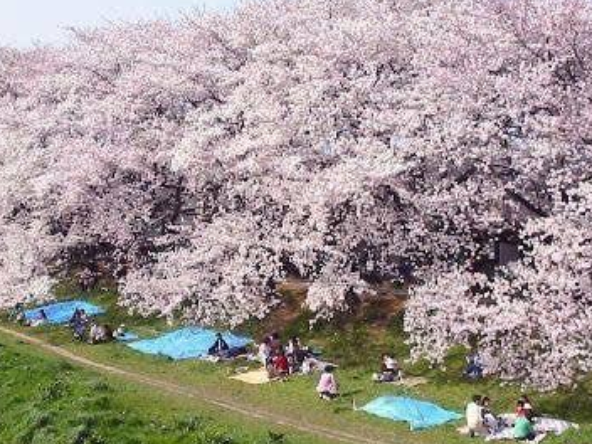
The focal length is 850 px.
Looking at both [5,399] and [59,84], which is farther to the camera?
[59,84]

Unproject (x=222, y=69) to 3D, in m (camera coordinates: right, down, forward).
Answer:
(-3.95, -8.18, 45.37)

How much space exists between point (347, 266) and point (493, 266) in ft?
20.6

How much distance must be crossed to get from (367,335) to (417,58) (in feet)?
41.1

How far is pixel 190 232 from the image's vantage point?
142ft

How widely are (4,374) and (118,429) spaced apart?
932cm

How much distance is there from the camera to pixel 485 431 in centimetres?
2753

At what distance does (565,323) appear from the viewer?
92.4 feet

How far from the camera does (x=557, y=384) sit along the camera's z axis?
96.1ft

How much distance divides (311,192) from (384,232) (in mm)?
3978

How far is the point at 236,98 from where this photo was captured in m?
41.7

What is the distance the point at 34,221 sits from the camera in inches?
1915

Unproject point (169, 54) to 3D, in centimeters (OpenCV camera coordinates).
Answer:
(-734, -966, 4849)

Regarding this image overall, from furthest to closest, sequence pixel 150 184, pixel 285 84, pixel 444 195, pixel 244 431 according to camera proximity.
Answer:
1. pixel 150 184
2. pixel 285 84
3. pixel 444 195
4. pixel 244 431

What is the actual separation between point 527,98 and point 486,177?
3.33 m

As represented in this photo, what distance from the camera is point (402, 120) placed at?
34.7m

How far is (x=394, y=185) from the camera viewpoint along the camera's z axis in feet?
114

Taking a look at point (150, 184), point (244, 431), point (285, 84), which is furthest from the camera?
point (150, 184)

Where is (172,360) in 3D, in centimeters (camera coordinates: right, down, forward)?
(-573, 643, 3874)

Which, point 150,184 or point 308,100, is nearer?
point 308,100

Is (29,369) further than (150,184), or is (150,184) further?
(150,184)

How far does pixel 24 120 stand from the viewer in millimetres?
53834

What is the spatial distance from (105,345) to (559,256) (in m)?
23.7
